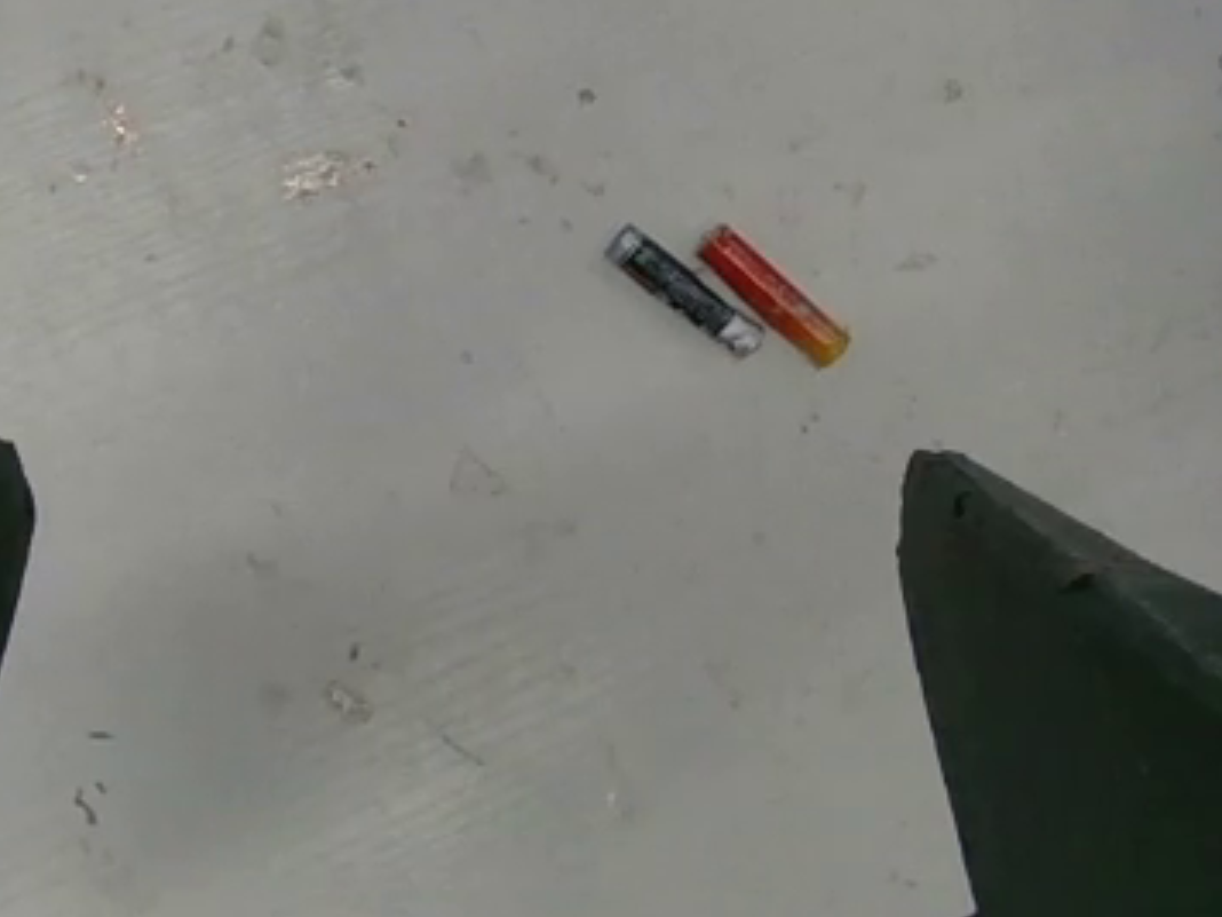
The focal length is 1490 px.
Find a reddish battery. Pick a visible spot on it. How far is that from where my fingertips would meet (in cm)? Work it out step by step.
Where the fingertips would meet: at (458, 472), depth ~ 14.9 cm
Reddish battery: at (746, 269), depth ~ 35.6 cm
Forward = object depth - fingertip depth = 35.6 - 14.9 = 20.7 cm
Right of the fingertips ~ 6.2 cm
Down from the fingertips ~ -2.5 cm
Total distance = sqrt(forward**2 + right**2 + down**2) = sqrt(20.7**2 + 6.2**2 + (-2.5)**2) = 21.8 cm
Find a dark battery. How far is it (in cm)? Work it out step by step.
Pixel: (643, 259)
Edge pixels: (612, 237), (759, 344)
Size in the image = sqrt((759 - 612)**2 + (344 - 237)**2) = 182 px
True size ~ 4.4 cm
Depth = focal length * true size / size in the image = 1490 * 4.4 / 182 = 36.0 cm
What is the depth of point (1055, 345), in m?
0.376
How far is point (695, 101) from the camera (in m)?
0.364
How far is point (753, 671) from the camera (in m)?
0.360
